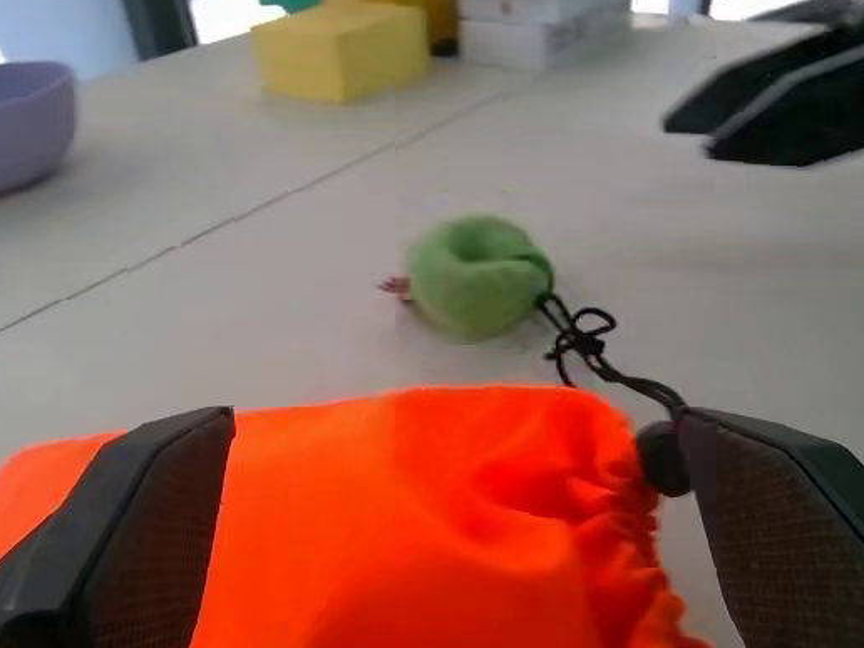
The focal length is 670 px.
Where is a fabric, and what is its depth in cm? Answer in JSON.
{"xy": [479, 275], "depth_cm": 23.0}
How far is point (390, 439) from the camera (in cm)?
14.4
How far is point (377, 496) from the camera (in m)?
0.128
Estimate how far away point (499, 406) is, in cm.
15.5
